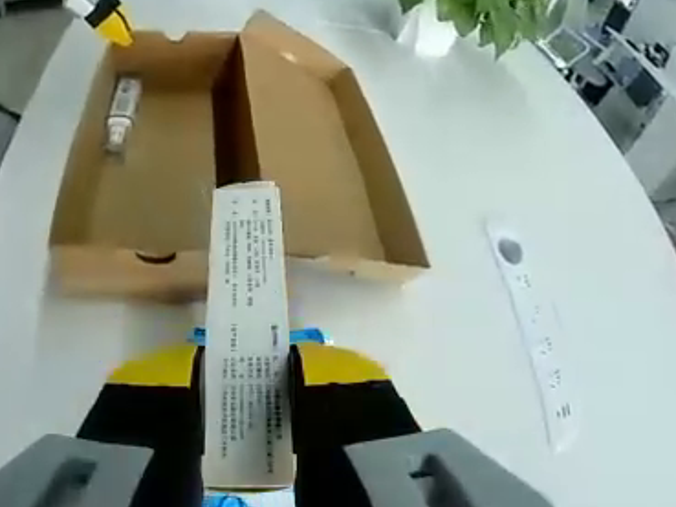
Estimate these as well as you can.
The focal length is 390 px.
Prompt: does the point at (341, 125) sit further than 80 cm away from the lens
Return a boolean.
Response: False

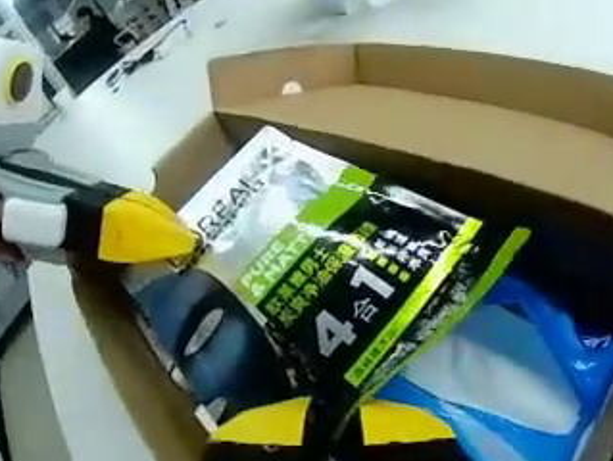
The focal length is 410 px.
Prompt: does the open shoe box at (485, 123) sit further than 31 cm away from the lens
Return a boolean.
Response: False

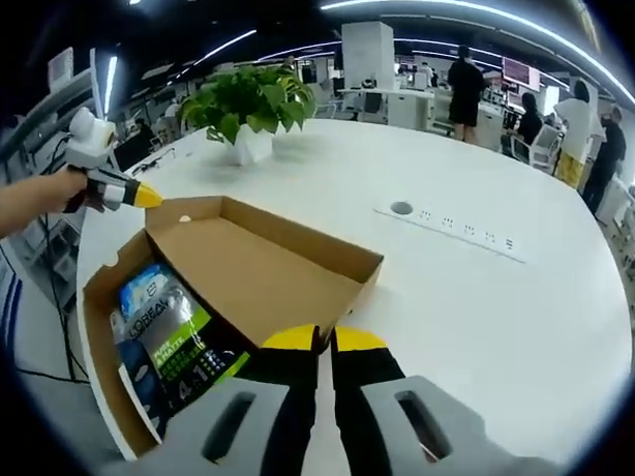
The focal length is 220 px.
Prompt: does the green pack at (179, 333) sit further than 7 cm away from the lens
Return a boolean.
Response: True

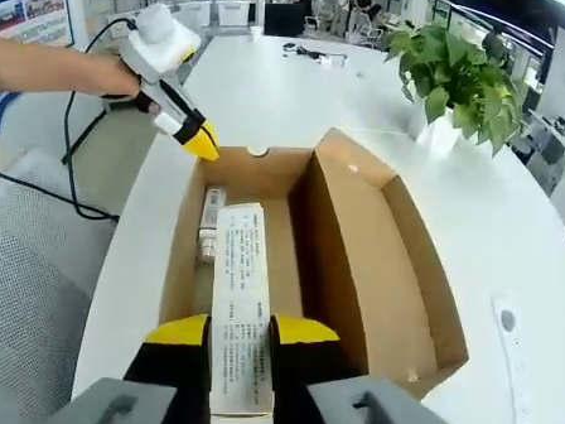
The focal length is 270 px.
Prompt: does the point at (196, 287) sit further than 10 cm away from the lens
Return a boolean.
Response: True

